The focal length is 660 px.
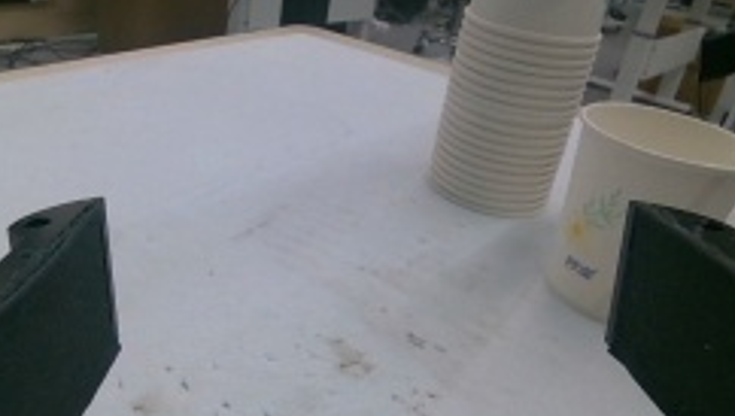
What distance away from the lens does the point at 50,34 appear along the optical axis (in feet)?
8.54

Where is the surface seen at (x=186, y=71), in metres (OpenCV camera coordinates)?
(-0.144, -0.108, 0.514)

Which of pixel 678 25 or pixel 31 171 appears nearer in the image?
pixel 31 171

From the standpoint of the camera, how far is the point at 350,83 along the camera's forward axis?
0.56 meters

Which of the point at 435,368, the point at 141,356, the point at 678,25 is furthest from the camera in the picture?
the point at 678,25

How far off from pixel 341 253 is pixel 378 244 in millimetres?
22

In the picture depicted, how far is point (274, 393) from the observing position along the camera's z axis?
0.719 ft

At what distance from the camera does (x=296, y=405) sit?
0.22 m

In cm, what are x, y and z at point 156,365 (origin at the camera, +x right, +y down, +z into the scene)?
(-7.3, 5.4, 22.0)

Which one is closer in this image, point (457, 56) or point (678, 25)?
point (457, 56)

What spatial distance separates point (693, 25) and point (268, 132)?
125.58 inches

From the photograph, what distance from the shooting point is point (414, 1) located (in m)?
3.81

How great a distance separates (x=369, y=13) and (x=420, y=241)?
2.68m

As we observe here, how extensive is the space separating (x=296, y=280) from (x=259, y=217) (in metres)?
0.06

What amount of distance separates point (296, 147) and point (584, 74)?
0.17 metres

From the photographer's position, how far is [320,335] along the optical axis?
252mm

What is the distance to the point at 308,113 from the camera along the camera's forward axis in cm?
47.5

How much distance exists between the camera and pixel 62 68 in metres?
0.47

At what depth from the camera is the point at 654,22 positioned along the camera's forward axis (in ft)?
8.30

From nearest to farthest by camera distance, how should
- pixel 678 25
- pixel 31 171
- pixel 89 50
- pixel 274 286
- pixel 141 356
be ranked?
pixel 141 356 < pixel 274 286 < pixel 31 171 < pixel 89 50 < pixel 678 25

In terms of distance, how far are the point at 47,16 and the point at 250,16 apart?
948 millimetres

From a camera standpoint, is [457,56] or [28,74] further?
[28,74]

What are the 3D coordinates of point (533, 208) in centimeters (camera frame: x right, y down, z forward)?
(9.1, 0.0, 38.0)
